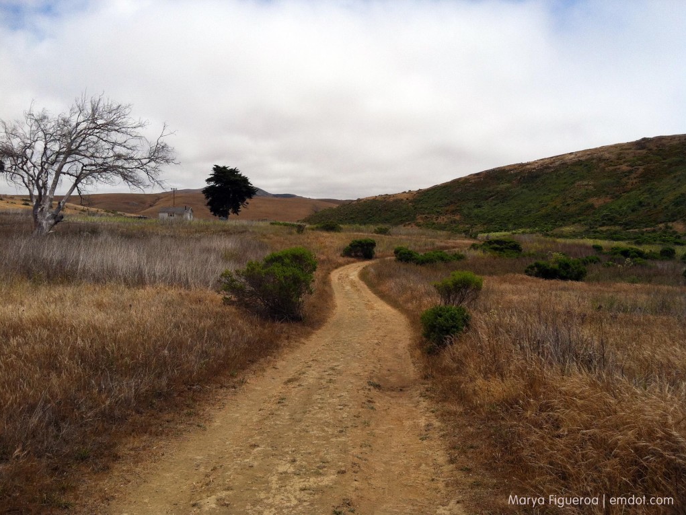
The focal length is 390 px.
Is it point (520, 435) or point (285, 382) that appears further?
point (285, 382)

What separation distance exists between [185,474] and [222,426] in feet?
3.13

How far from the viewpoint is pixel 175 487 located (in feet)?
10.6

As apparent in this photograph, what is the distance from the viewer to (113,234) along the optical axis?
2184cm

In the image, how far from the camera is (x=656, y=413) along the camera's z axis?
2.95 m

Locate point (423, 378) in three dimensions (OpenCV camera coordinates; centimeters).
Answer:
(128, 192, 623)

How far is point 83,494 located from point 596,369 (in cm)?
496

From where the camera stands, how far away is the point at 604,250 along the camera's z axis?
31.2 metres

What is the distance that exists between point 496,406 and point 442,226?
6551 cm

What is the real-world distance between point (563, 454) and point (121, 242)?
637 inches

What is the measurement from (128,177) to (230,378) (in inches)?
616

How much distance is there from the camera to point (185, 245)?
17170mm

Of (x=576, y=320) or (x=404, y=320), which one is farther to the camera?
(x=404, y=320)

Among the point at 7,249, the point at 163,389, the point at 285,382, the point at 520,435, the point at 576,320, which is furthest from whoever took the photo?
the point at 7,249

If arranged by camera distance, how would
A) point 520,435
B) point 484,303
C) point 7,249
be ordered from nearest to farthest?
point 520,435, point 484,303, point 7,249

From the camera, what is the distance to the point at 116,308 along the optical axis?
22.3ft

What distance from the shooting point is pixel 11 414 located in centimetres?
353

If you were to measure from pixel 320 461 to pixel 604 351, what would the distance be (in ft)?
11.5

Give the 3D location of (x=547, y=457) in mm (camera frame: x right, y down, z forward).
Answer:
(1721, 1686, 3295)

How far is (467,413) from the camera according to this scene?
4637 mm

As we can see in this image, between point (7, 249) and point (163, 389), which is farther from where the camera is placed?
point (7, 249)

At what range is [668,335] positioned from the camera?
6446 millimetres

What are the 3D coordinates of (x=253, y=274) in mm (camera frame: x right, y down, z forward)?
(-2030, 383, 8820)
